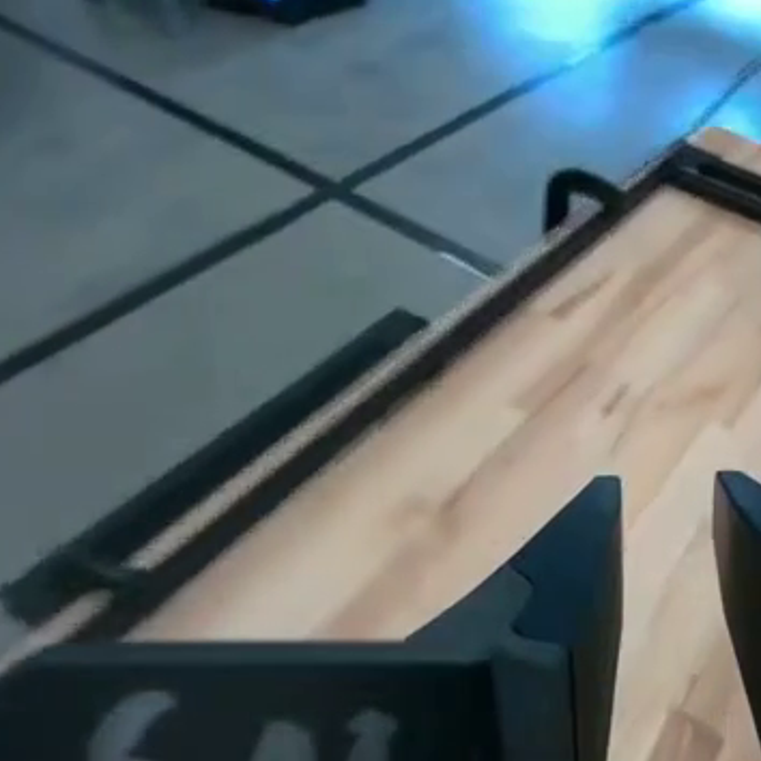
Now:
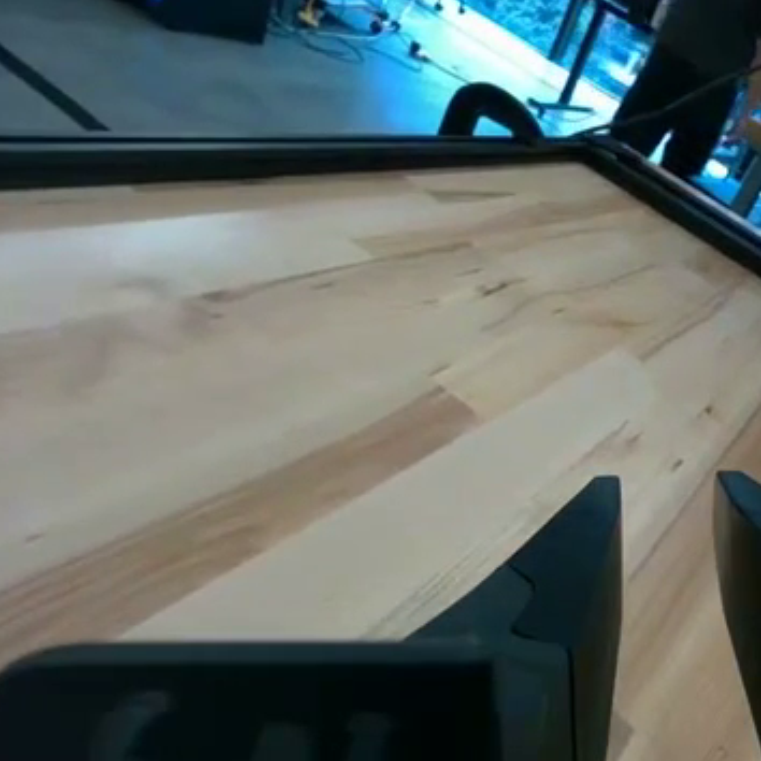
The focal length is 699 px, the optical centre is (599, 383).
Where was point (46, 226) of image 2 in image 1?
[356, 486]
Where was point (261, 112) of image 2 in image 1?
[390, 82]
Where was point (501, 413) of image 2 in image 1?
[630, 529]
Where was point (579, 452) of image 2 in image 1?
[684, 543]
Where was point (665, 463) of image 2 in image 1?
hidden
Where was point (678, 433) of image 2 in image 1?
hidden
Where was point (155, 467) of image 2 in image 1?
hidden
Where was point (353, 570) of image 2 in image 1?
hidden
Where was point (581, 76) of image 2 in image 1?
out of view
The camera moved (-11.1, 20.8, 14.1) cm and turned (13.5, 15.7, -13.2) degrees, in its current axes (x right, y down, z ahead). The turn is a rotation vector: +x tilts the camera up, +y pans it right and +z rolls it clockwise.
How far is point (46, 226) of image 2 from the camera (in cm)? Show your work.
Match in image 1: (356, 486)
Lens distortion: too large to triangulate
Depth: about 30.8 cm
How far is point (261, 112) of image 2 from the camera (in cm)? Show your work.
Match in image 1: (390, 82)
Lens distortion: small
With the camera's turn undone = (390, 82) rotated by (-13.5, -15.7, 13.2) degrees = (248, 178)
Shift in y = 178 - 112 = 66 px
Pixels from centre = 178 - 383 = -205 px
Depth = (focal length * move down - pixels from centre * move ahead) / shift = (699 * 20.8 - (-205) * 14.1) / 66 = (14539.2 - (-2890.5)) / 66 = 17429.7 / 66 = 264.1 cm
